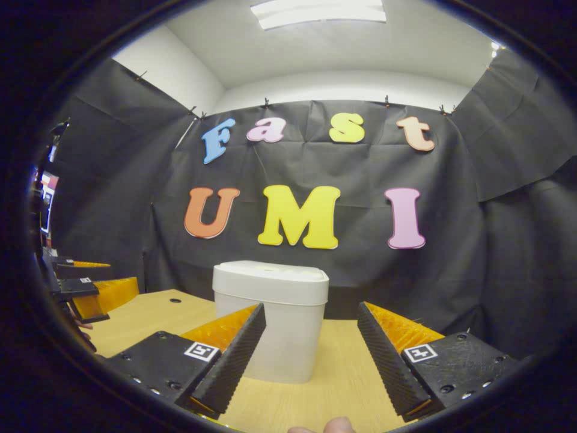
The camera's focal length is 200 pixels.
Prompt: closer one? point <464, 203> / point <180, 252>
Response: Point <464, 203>.

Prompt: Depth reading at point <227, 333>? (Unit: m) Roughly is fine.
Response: 0.10 m.

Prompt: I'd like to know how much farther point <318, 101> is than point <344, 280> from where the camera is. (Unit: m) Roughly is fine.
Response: 0.33 m.

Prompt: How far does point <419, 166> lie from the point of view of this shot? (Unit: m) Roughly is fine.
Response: 0.72 m.

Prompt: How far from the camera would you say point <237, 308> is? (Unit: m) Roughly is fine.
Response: 0.28 m.

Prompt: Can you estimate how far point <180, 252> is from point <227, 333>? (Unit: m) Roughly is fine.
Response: 1.00 m.

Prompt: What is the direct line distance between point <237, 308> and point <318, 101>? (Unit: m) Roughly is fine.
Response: 1.32 m.

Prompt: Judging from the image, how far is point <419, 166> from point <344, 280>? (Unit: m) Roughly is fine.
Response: 0.69 m.

